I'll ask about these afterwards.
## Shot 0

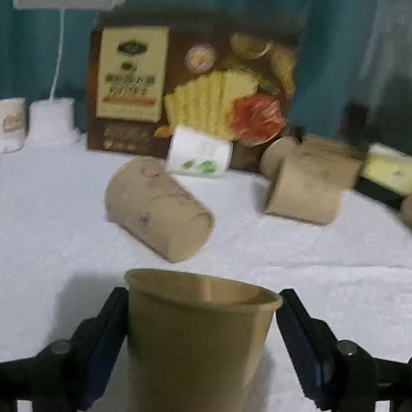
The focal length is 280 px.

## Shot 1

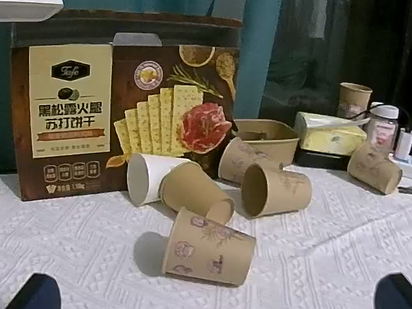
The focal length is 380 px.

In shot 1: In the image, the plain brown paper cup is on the right.
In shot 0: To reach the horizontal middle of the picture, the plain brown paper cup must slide right.
